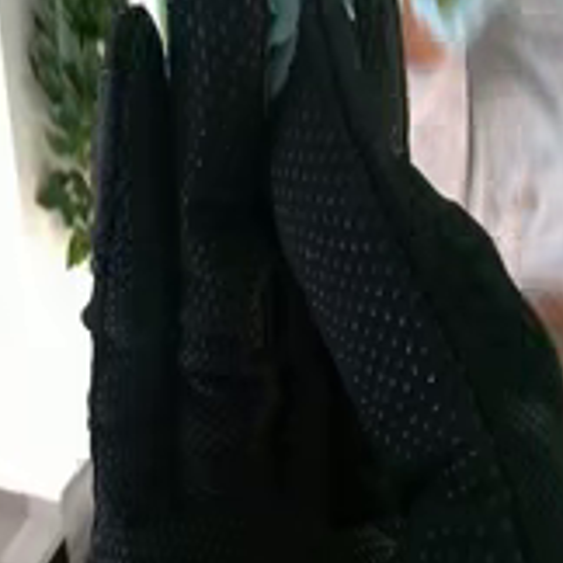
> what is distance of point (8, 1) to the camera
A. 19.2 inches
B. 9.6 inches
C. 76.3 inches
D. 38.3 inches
C. 76.3 inches
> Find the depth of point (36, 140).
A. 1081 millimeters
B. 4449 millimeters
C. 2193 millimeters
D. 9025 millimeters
C. 2193 millimeters
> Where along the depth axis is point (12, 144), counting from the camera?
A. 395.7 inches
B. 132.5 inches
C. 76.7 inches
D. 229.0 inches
C. 76.7 inches
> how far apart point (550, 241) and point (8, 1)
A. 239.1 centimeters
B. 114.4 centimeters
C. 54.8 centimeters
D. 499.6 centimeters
A. 239.1 centimeters
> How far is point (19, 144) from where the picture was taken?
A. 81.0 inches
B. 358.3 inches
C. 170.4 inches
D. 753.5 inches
A. 81.0 inches
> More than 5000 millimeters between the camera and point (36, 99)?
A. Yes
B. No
B. No
